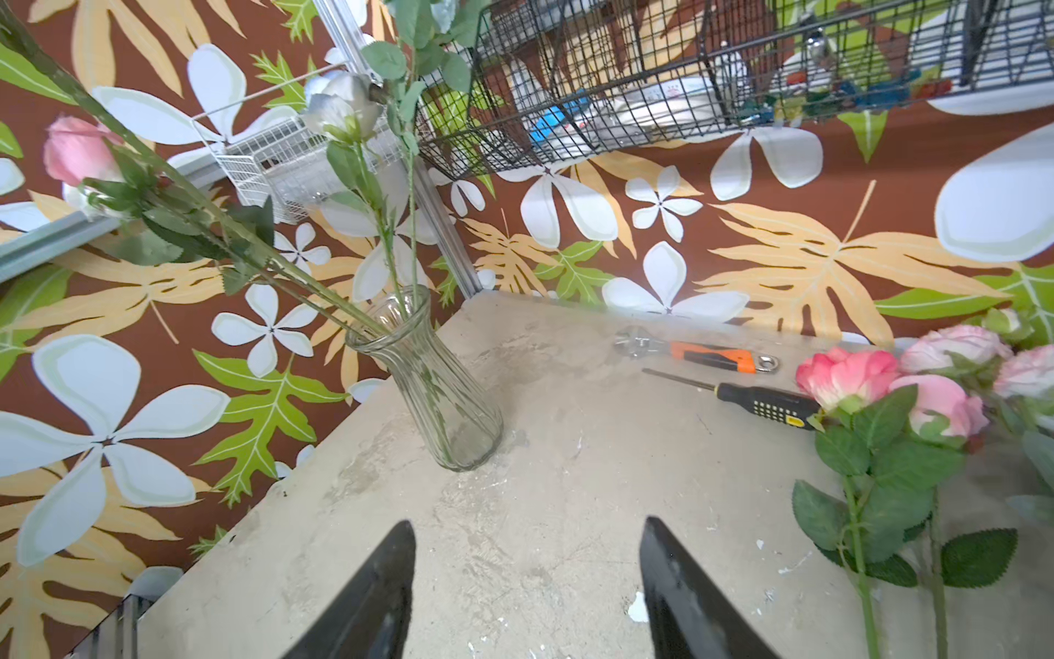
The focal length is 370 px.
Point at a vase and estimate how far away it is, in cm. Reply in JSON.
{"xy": [455, 413], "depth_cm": 44.1}
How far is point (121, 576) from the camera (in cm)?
52.7
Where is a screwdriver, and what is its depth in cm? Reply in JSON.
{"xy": [781, 406], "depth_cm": 36.3}
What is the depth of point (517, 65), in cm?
47.0
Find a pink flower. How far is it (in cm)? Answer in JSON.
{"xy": [843, 378], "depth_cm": 32.7}
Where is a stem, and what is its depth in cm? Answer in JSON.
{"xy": [847, 484], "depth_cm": 30.3}
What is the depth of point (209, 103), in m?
0.516
